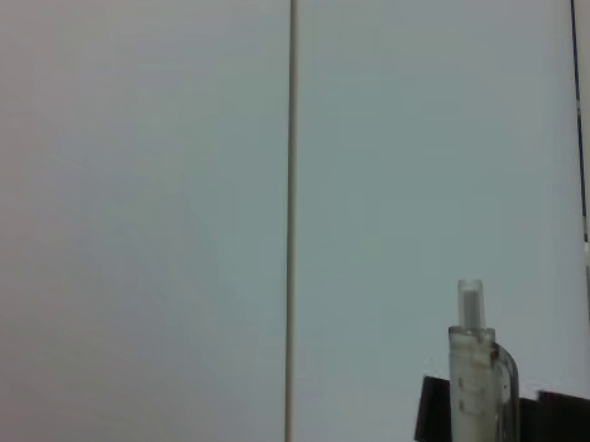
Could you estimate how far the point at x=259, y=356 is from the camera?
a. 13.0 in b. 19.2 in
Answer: b
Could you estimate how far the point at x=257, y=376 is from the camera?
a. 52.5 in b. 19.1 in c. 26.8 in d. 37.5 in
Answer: b
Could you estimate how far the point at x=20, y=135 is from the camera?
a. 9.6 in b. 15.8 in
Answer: b
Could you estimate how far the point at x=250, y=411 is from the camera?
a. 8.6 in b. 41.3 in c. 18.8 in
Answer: c
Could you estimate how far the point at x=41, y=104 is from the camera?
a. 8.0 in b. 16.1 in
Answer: b
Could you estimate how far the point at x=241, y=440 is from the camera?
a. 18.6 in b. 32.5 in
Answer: a
